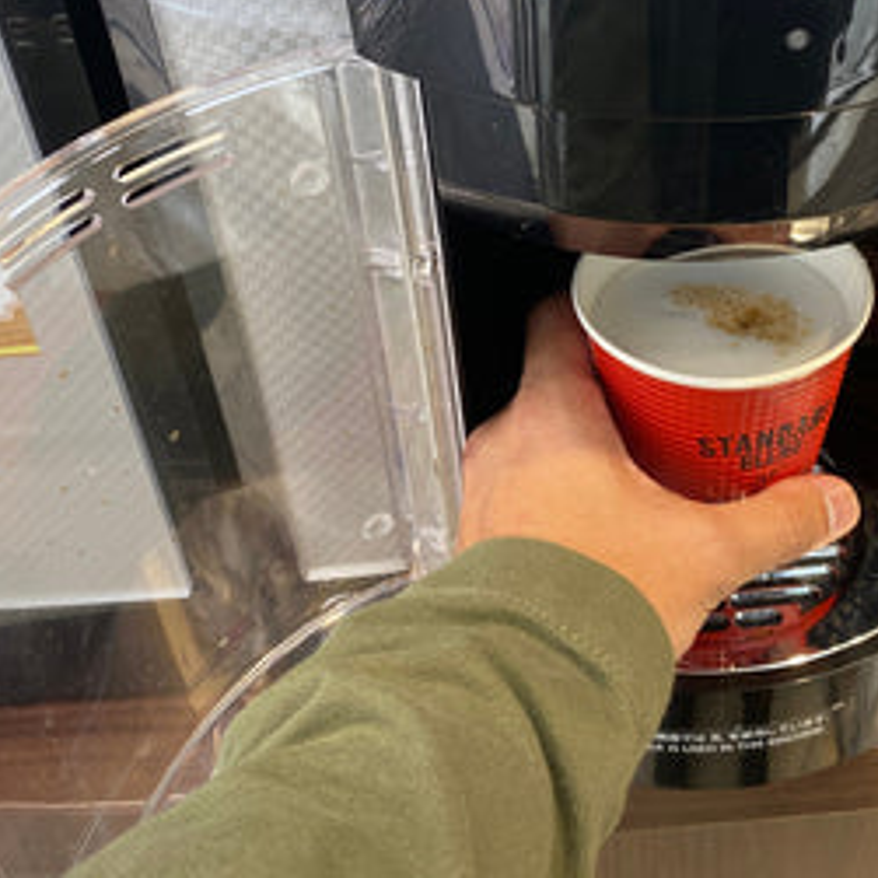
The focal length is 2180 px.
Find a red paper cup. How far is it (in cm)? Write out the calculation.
Pixel: (722, 358)
Opposite edges: (603, 379), (858, 334)
Size in the image = √((858 − 603)² + (379 − 334)²) = 259 px
Physical size ≈ 7.2 cm
Distance = focal length × physical size ÷ size in the image = 2180 × 7.2 ÷ 259 = 60.6 cm
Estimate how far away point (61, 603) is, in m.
0.65
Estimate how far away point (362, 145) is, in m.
0.61
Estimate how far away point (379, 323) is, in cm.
64.5
